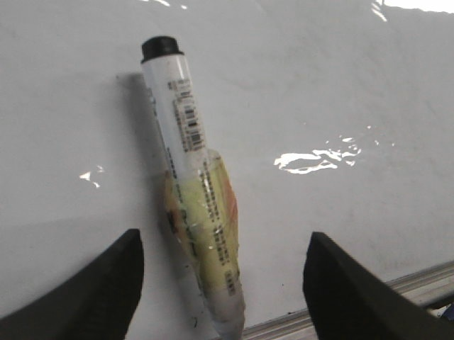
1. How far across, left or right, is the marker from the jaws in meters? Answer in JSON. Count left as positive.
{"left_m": 0.010}
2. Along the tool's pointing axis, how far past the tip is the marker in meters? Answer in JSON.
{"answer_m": 0.026}
